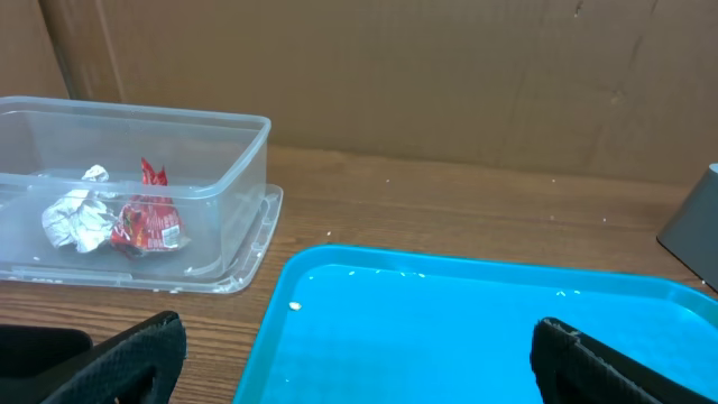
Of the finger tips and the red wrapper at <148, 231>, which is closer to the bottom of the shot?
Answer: The finger tips.
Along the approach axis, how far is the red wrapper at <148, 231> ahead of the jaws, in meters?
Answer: 0.18 meters.
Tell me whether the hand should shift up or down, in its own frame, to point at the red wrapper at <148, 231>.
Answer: Down.
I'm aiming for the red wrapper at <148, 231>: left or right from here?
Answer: Left.
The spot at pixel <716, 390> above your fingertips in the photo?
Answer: No.
